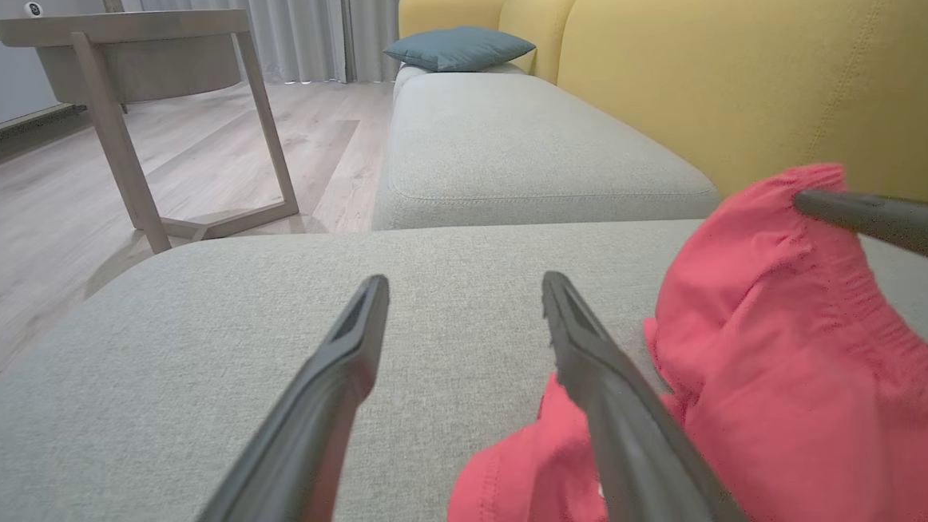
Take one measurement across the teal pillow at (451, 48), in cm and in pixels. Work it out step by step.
Real size ≈ 63.6 cm
Opposite edges: (386, 48), (534, 48)
Size in the image = 534 - 386 = 148 px
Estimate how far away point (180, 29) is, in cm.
69.4
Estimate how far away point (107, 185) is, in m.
1.398
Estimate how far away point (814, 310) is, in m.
0.161
